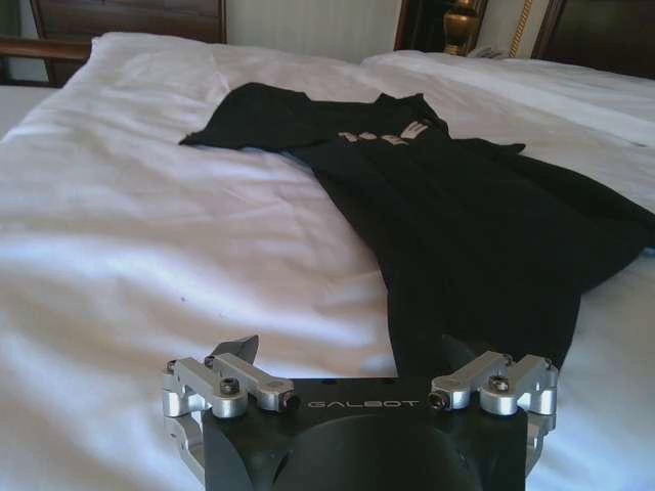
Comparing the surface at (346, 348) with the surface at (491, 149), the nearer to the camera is the surface at (346, 348).
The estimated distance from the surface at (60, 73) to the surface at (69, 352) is 119.8 in.
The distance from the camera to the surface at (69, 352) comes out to 8.2 in.
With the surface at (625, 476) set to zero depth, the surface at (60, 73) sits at 91.9 in.
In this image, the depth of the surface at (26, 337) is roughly 8.4 in.
